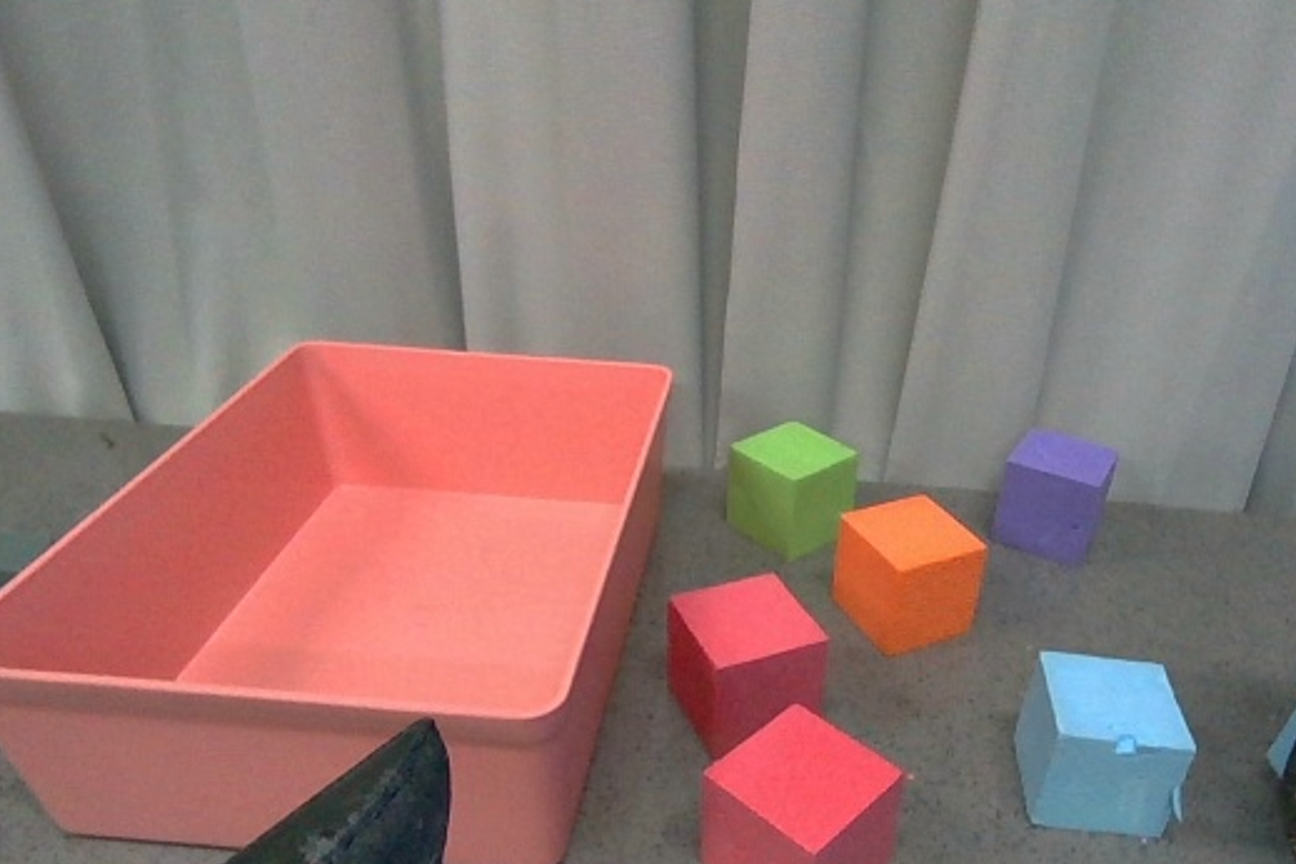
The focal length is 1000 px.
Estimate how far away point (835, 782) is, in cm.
39.8
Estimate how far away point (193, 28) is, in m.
0.62
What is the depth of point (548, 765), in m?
0.38
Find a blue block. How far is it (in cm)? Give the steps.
Pixel: (1102, 730)
Edges: (1095, 831), (1114, 660)
Span in the image = √((1114 − 1095)² + (831 − 660)²) = 172 px
True span ≈ 8.0 cm
Distance from the camera = focal length × true span ÷ span in the image = 1000 × 8.0 ÷ 172 = 46.5 cm
